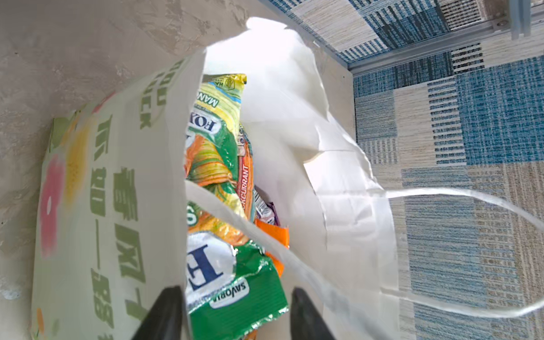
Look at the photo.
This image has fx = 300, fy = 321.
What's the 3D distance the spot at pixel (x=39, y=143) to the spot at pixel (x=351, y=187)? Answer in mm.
297 millimetres.

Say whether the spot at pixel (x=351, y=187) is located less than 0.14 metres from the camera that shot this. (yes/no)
No.

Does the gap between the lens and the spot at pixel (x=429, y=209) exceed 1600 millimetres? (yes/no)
No.

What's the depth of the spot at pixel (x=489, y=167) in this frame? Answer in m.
0.757 metres.

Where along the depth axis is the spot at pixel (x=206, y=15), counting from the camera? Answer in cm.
44.9 centimetres.

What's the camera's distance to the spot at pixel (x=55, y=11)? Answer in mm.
273 millimetres.

